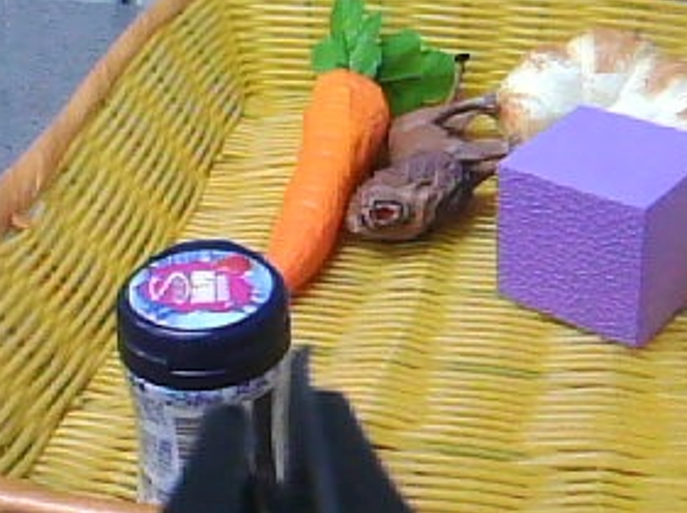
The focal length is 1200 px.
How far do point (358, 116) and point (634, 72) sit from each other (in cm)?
12.4

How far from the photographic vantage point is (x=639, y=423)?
410 mm

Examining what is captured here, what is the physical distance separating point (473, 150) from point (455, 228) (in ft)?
0.118

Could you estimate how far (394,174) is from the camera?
1.615 feet

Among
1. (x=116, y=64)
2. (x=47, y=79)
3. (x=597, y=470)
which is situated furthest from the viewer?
(x=47, y=79)

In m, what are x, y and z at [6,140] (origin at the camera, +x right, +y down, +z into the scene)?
(-0.171, -0.058, 0.597)

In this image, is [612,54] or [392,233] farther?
[612,54]

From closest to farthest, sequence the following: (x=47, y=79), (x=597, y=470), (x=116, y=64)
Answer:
1. (x=597, y=470)
2. (x=116, y=64)
3. (x=47, y=79)

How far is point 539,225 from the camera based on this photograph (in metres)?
0.443

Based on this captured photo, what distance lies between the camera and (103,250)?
46.3 centimetres

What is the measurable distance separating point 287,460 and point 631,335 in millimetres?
356

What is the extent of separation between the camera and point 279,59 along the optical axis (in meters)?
0.601

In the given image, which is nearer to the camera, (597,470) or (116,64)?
(597,470)

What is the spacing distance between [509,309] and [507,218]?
0.126 feet

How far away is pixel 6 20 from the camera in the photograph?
740 millimetres

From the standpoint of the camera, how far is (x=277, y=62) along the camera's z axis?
0.601 m

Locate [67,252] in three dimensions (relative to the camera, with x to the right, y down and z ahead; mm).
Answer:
(-103, -1, 445)

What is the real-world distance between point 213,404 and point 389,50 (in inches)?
11.41

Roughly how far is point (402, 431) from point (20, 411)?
0.408 ft

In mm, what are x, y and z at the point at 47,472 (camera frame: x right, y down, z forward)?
(-93, 68, 381)

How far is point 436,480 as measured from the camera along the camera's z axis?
15.14 inches

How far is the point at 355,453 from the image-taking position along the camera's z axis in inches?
3.98

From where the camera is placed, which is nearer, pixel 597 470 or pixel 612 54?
pixel 597 470
